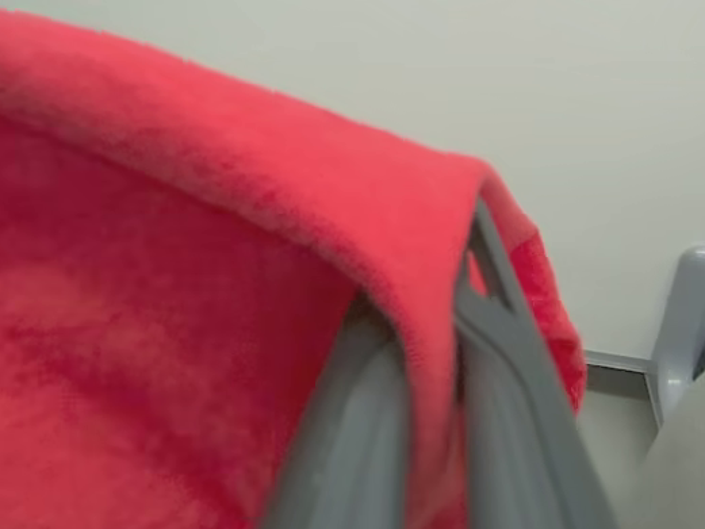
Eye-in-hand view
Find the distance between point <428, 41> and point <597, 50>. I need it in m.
0.163 meters.
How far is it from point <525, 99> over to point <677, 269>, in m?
0.257 meters.
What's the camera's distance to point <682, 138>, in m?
0.606 meters.
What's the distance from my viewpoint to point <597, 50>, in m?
0.581 meters.
